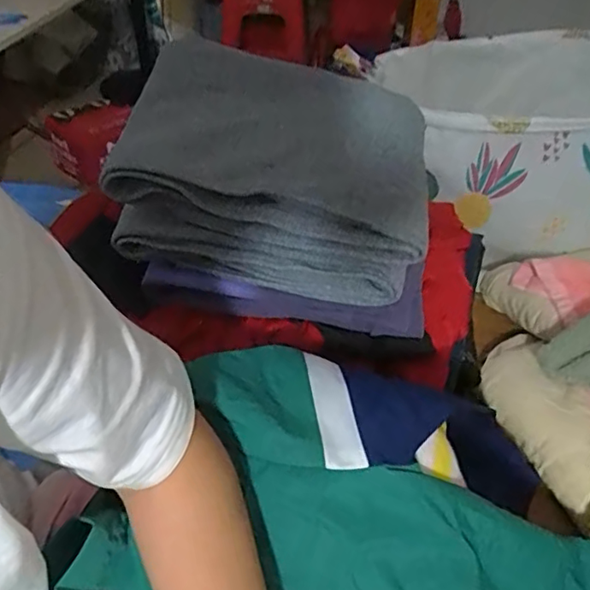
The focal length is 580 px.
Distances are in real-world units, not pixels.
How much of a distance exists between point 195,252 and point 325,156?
0.161 m

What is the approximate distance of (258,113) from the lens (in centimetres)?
60.8

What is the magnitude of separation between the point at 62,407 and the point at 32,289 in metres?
0.058

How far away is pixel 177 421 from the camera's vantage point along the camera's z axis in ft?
1.137

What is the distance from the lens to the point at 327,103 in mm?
592

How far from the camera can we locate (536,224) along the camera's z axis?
90.0cm

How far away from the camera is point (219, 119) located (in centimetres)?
59.1

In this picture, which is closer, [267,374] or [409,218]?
[267,374]

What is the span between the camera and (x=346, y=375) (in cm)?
46.3

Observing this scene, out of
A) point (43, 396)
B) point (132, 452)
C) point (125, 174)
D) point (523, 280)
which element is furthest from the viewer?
point (523, 280)

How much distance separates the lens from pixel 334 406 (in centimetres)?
42.9

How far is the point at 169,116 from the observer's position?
22.70 inches

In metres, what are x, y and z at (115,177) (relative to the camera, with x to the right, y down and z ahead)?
(-0.163, -0.107, 0.522)

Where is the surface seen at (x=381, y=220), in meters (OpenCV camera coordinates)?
(0.077, -0.067, 0.514)

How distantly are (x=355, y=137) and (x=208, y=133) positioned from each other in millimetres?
146

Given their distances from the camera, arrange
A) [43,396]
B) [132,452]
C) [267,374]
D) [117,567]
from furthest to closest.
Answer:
[267,374] > [117,567] > [132,452] > [43,396]

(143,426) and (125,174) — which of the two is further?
(125,174)

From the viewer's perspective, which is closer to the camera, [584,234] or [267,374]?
[267,374]

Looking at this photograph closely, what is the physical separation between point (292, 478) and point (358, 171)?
0.996ft

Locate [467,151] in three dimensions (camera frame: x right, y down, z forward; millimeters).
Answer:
(240, -200, 804)

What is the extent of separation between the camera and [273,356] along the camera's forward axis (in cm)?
48.3

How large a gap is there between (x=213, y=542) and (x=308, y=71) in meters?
0.494

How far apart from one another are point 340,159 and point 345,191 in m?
0.047
